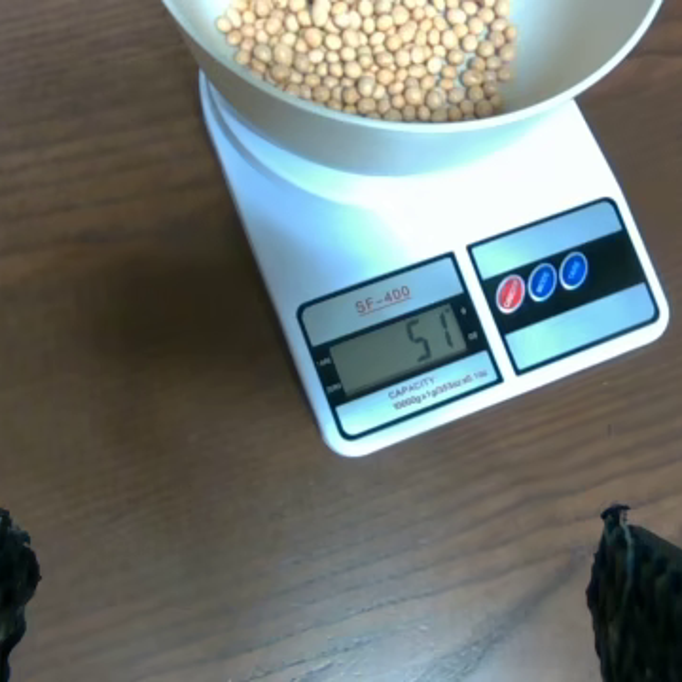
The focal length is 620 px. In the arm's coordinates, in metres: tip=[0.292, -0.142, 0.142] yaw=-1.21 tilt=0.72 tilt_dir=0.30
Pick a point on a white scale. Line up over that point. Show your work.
White scale: pixel (461, 277)
Where the gripper would land: (293, 528)
Error right in the picture ≈ 0.064 m
Error up in the picture ≈ 0.097 m
Picture right, in the arm's axes = (cos(yaw), sin(yaw)) = (cos(-1.21), sin(-1.21)) = (0.353, -0.936)
Picture up, in the arm's axes = (-sin(yaw), cos(yaw)) = (0.936, 0.353)
Move = error right × picture right + error up × picture up = 0.064 × (0.353, -0.936) + 0.097 × (0.936, 0.353) = (0.113, -0.026) m
Goal = tip + move = (0.292, -0.142) + (0.113, -0.026) = (0.405, -0.168) m
Distance to move = √(0.113² + (-0.026)²) = 0.116 m
Lined up already (within 0.02 m)? 0.116 ≥ 0.02, so no
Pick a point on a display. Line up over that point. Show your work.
Display: pixel (412, 343)
Where the gripper would land: (293, 528)
Error right in the picture ≈ 0.045 m
Error up in the picture ≈ 0.070 m
Picture right, in the arm's axes = (cos(yaw), sin(yaw)) = (cos(-1.21), sin(-1.21)) = (0.353, -0.936)
Picture up, in the arm's axes = (-sin(yaw), cos(yaw)) = (0.936, 0.353)
Move = error right × picture right + error up × picture up = 0.045 × (0.353, -0.936) + 0.070 × (0.936, 0.353) = (0.081, -0.017) m
Goal = tip + move = (0.292, -0.142) + (0.081, -0.017) = (0.373, -0.159) m
Distance to move = √(0.081² + (-0.017)²) = 0.083 m
Lined up already (within 0.02 m)? 0.083 ≥ 0.02, so no
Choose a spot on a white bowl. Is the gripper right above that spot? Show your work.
White bowl: pixel (580, 35)
Where the gripper would land: (293, 528)
Error right in the picture ≈ 0.095 m
Error up in the picture ≈ 0.168 m
Picture right, in the arm's axes = (cos(yaw), sin(yaw)) = (cos(-1.21), sin(-1.21)) = (0.353, -0.936)
Picture up, in the arm's axes = (-sin(yaw), cos(yaw)) = (0.936, 0.353)
Move = error right × picture right + error up × picture up = 0.095 × (0.353, -0.936) + 0.168 × (0.936, 0.353) = (0.191, -0.030) m
Goal = tip + move = (0.292, -0.142) + (0.191, -0.030) = (0.483, -0.172) m
Distance to move = √(0.191² + (-0.030)²) = 0.193 m
Lined up (within 0.02 m)? 0.193 ≥ 0.02, so no
